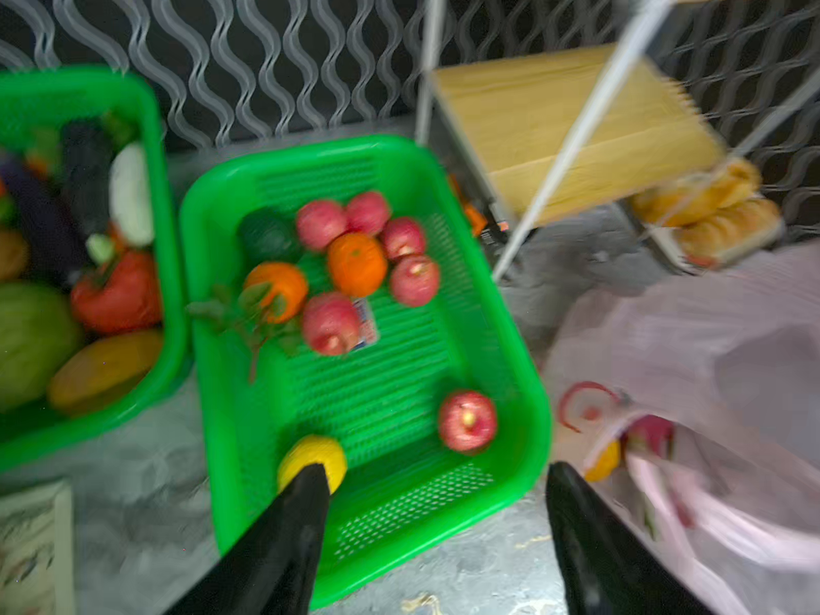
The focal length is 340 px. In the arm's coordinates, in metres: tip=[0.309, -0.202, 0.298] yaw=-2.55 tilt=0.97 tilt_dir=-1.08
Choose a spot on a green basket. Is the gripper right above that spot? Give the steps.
Green basket: pixel (415, 492)
Where the gripper would land: (393, 488)
Gap right in the picture ≈ 0.020 m
Gap up in the picture ≈ -0.004 m
Picture right, in the arm's axes = (cos(yaw), sin(yaw)) = (cos(-2.55), sin(-2.55)) = (-0.830, -0.558)
Picture up, in the arm's axes = (-sin(yaw), cos(yaw)) = (0.558, -0.830)
Move = gap right * picture right + gap up * picture up = 0.020 * (-0.830, -0.558) + (-0.004) * (0.558, -0.830) = (-0.019, -0.008) m
Target = tip + move = (0.309, -0.202) + (-0.019, -0.008) = (0.290, -0.210) m
Length of the move = sqrt((-0.019)^2 + (-0.008)^2) = 0.021 m
Lined up (within 0.02 m)? 0.021 >= 0.02, so no
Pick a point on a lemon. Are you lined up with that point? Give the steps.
Lemon: pixel (316, 449)
Where the gripper would land: (393, 488)
Gap right in the picture ≈ -0.070 m
Gap up in the picture ≈ 0.029 m
Picture right, in the arm's axes = (cos(yaw), sin(yaw)) = (cos(-2.55), sin(-2.55)) = (-0.830, -0.558)
Picture up, in the arm's axes = (-sin(yaw), cos(yaw)) = (0.558, -0.830)
Move = gap right * picture right + gap up * picture up = -0.070 * (-0.830, -0.558) + 0.029 * (0.558, -0.830) = (0.074, 0.015) m
Target = tip + move = (0.309, -0.202) + (0.074, 0.015) = (0.383, -0.187) m
Length of the move = sqrt(0.074^2 + 0.015^2) = 0.076 m
Lined up (within 0.02 m)? 0.076 >= 0.02, so no
